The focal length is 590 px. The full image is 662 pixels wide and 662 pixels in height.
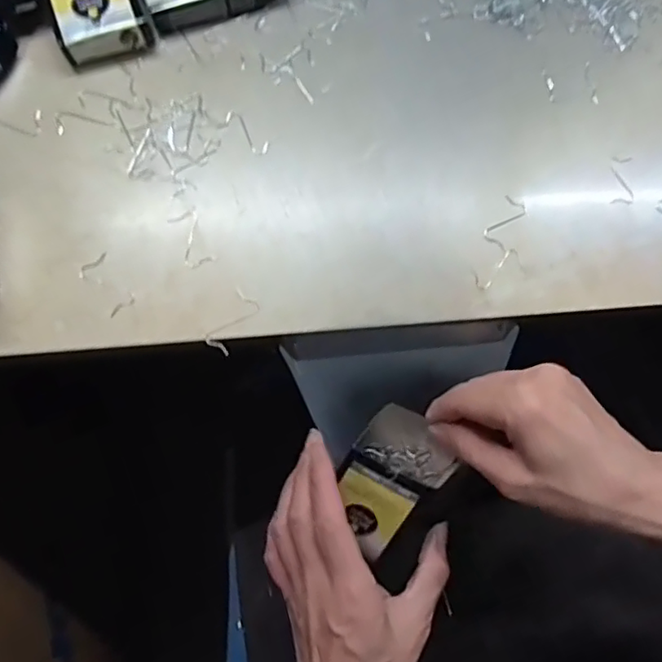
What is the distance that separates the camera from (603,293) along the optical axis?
0.353 meters

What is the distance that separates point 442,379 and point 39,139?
0.294 meters

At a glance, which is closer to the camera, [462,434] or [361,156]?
[462,434]

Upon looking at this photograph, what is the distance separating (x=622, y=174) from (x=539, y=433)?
0.673ft

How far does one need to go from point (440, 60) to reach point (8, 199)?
292mm

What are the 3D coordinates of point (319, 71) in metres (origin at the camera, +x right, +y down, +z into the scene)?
(-0.007, -0.177, 0.390)

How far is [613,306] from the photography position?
0.351m

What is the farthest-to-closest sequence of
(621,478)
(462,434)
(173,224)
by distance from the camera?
(173,224), (462,434), (621,478)

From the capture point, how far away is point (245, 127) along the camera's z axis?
380 mm

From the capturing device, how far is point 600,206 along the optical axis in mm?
369

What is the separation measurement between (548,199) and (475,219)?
0.051 meters

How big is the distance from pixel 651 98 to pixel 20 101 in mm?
428

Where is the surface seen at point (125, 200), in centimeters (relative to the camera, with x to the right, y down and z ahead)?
(-12.5, -8.1, 36.7)

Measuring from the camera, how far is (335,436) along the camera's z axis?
376mm

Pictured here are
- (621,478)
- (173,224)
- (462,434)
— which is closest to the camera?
(621,478)

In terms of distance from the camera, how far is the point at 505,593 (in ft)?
1.702

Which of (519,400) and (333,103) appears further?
(333,103)

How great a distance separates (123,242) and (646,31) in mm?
400

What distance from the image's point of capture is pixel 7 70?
384 mm

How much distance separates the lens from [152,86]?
384 mm

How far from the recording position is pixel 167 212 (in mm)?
366

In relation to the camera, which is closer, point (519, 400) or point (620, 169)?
point (519, 400)

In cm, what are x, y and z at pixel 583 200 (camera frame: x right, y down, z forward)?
(16.6, -8.6, 36.8)
